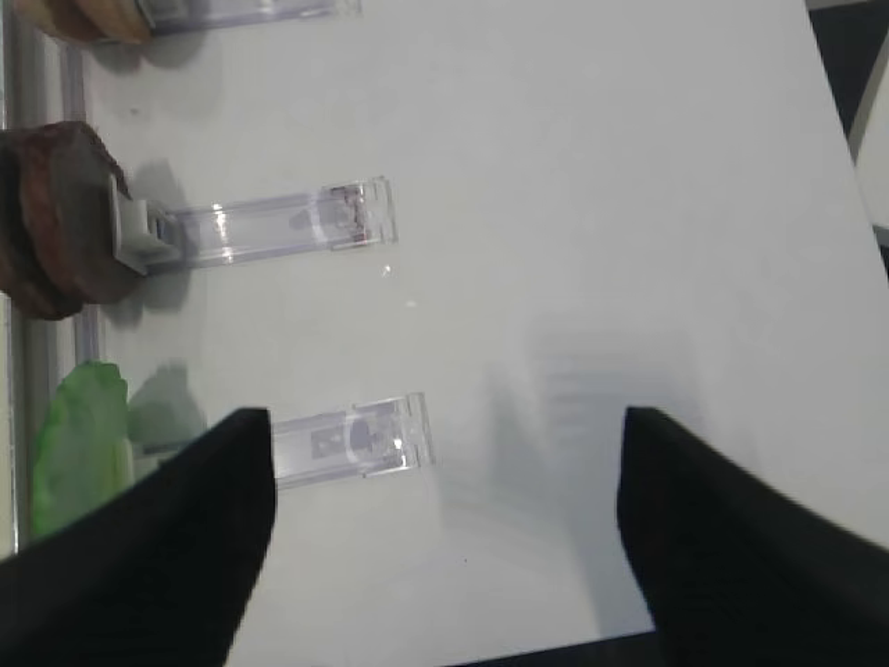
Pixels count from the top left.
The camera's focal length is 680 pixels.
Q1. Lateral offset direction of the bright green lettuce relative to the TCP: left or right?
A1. Left.

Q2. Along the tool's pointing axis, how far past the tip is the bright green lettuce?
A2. About 13.3 cm.

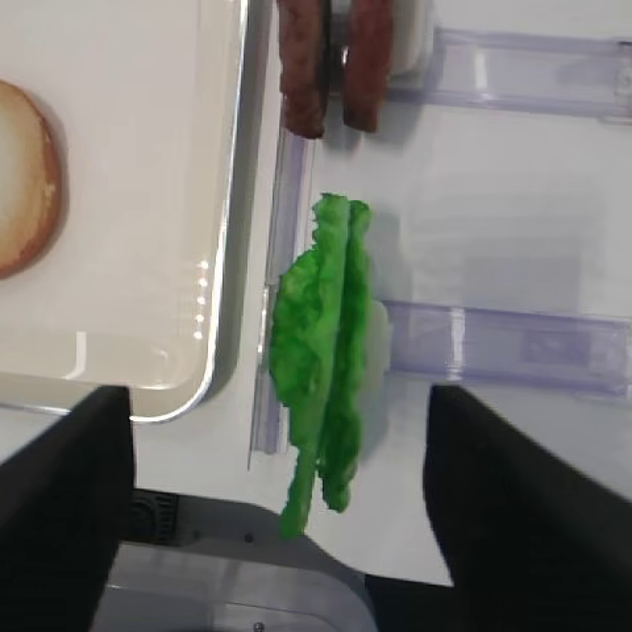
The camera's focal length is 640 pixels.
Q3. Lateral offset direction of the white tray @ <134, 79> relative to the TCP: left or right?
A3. Left.

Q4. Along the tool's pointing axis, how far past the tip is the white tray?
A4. About 22.1 cm.

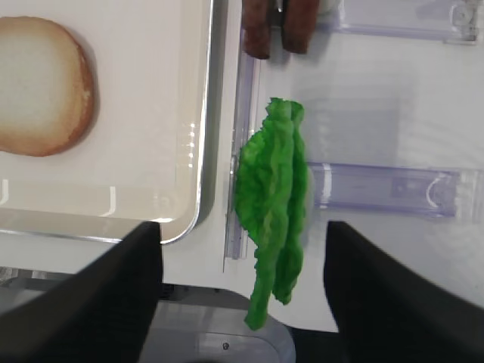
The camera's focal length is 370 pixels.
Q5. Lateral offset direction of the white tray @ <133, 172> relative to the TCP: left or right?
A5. Left.

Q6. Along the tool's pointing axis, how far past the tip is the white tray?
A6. About 15.3 cm.

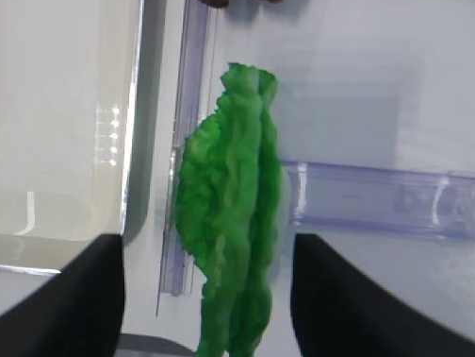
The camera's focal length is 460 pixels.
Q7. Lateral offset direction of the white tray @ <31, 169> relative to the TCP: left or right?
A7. Left.

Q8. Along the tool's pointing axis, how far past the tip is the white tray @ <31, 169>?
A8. About 12.2 cm.

